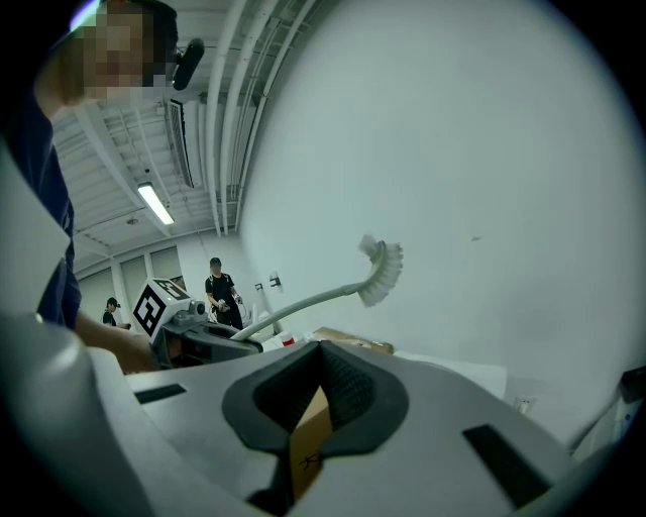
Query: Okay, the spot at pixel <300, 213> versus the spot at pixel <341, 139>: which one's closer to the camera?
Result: The spot at pixel <341, 139>.
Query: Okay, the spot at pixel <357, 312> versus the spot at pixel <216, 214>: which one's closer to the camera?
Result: The spot at pixel <357, 312>.
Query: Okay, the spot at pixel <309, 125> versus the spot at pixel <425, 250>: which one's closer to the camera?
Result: The spot at pixel <425, 250>.
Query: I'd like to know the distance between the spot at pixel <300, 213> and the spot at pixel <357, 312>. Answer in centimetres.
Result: Approximately 67.9 centimeters.
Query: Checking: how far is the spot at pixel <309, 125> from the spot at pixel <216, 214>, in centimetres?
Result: Approximately 238.8 centimeters.
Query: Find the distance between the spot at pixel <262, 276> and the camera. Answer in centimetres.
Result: Approximately 220.4 centimeters.
